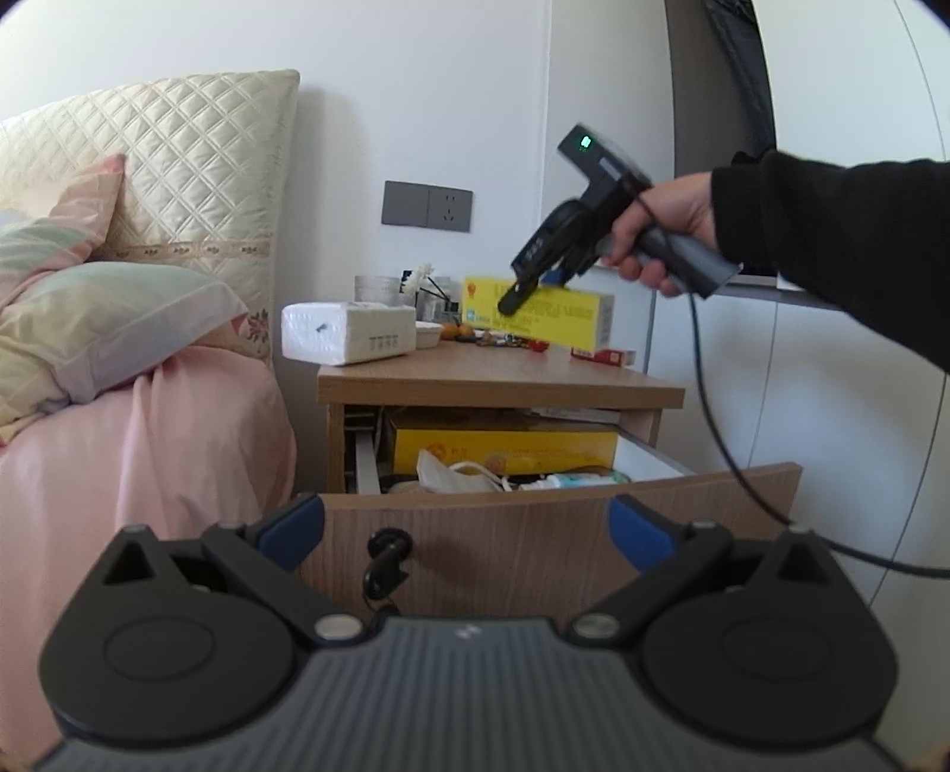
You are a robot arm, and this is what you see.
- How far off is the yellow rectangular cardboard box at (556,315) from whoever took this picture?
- 409 millimeters
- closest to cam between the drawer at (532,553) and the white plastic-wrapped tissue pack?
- The drawer
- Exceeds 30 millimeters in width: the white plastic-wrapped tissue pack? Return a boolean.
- True
